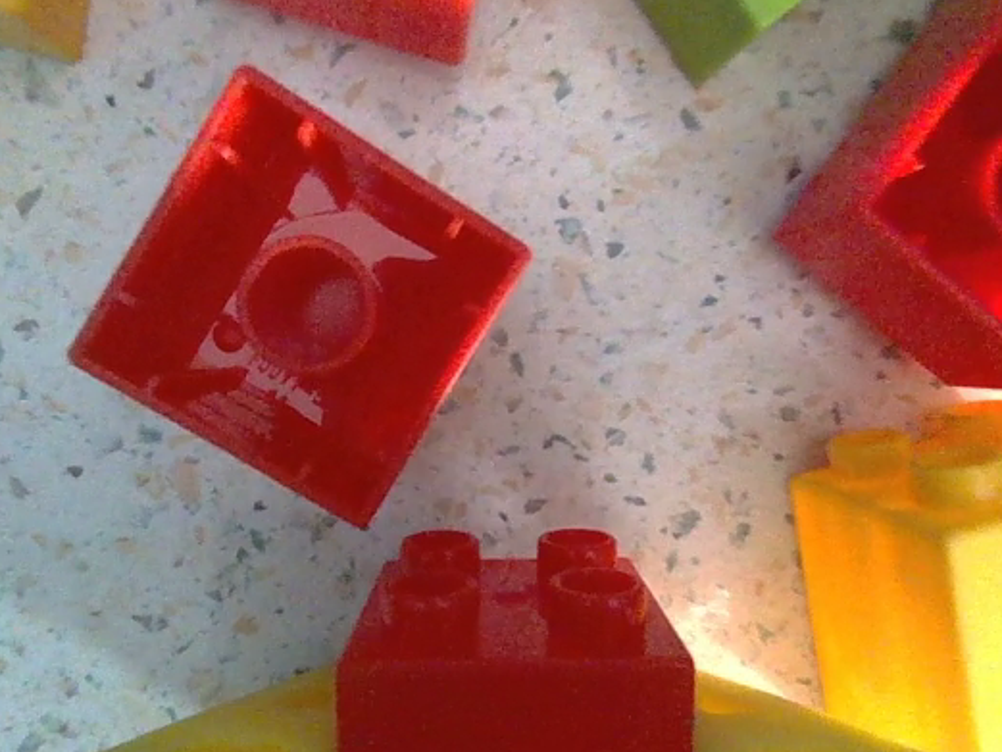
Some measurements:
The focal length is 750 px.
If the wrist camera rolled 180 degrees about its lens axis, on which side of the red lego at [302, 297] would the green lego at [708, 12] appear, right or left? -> Left
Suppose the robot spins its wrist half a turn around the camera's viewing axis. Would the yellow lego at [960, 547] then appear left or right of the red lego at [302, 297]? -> Left
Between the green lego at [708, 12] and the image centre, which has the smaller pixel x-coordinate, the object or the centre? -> The centre
